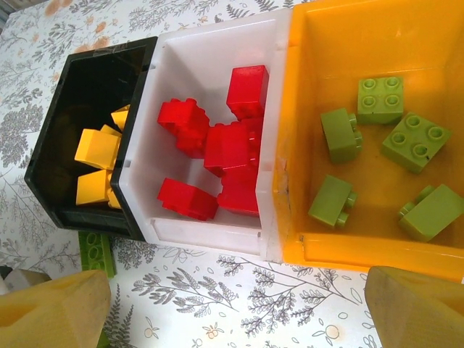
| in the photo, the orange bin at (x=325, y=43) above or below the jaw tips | above |
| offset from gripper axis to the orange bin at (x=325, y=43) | 7.1 cm right and 7.1 cm up |
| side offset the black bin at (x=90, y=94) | 16.1 cm left |
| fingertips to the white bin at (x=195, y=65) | 3.6 cm left, 5.1 cm up and 21.8 cm forward |
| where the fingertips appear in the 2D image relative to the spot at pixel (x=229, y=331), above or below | above |
